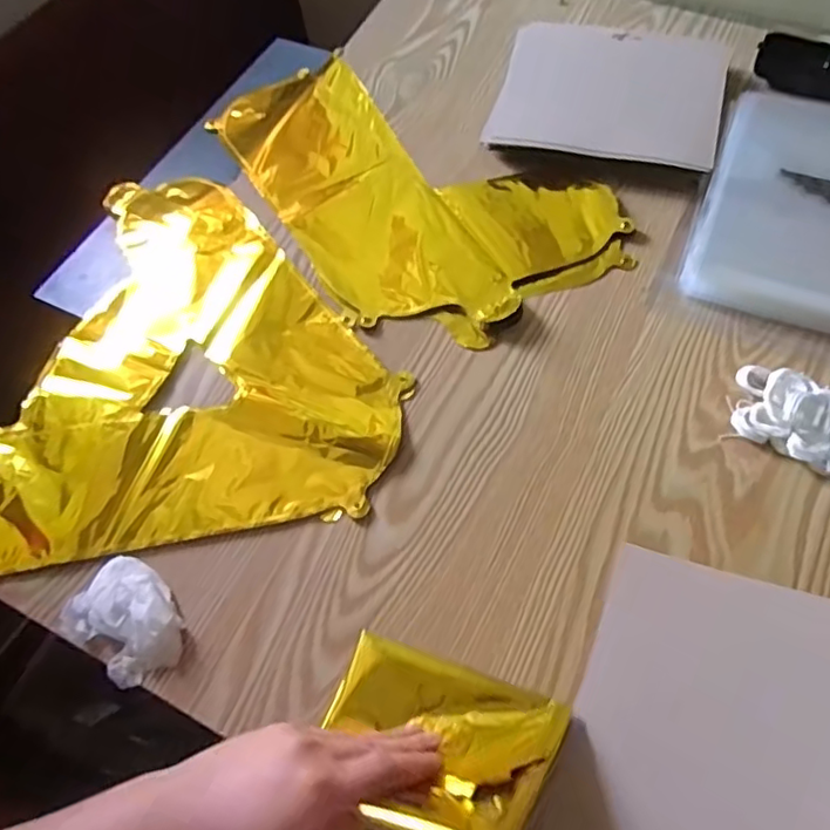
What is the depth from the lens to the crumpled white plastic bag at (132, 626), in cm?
42.8
